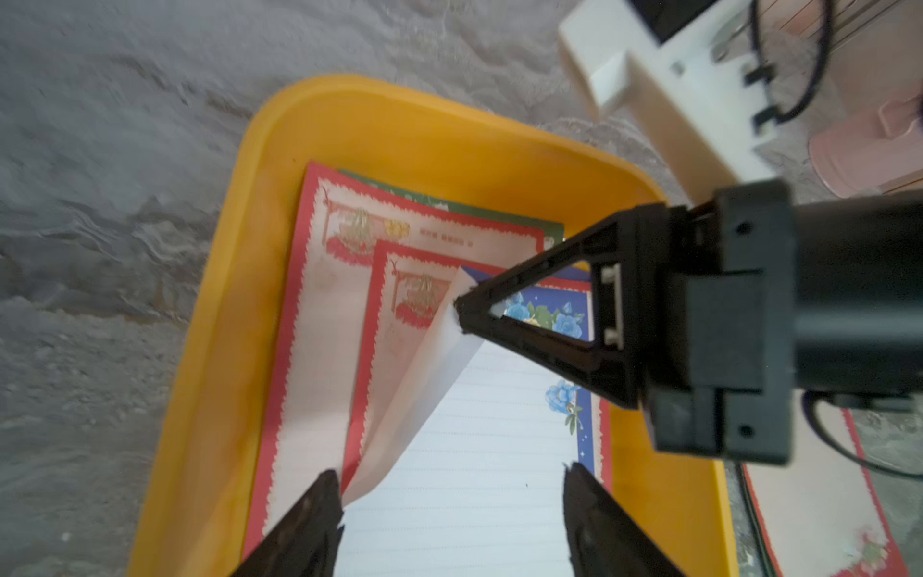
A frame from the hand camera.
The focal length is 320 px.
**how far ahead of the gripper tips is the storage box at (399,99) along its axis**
124 millimetres

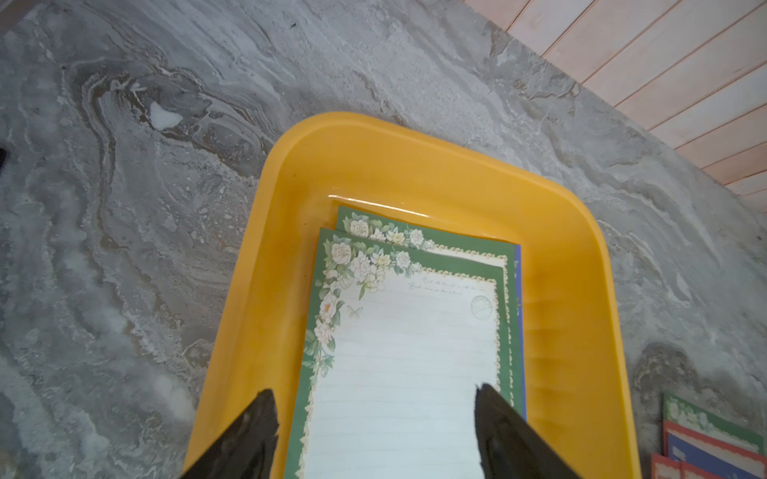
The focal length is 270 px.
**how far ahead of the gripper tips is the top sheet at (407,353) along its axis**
81 millimetres

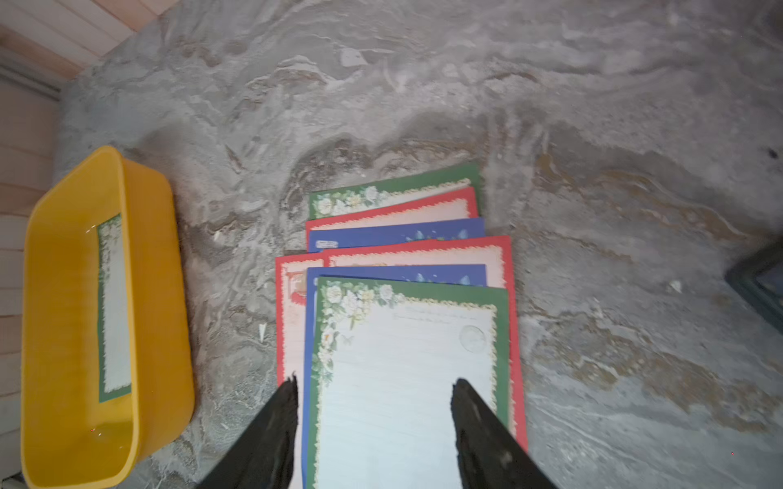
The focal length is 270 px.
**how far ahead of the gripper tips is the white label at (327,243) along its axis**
185 millimetres

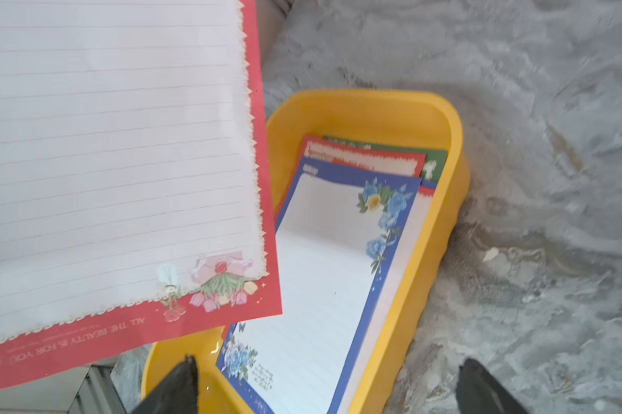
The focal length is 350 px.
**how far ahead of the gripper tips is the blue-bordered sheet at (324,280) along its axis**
216 millimetres

